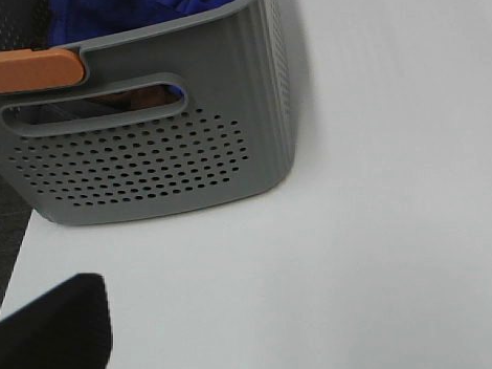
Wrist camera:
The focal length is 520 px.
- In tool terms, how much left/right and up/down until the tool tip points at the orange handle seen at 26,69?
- 16.3 cm to the left, 2.1 cm up.
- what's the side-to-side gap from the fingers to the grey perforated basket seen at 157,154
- 11.2 cm to the left.
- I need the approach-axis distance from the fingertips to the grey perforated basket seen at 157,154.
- 26.6 cm.
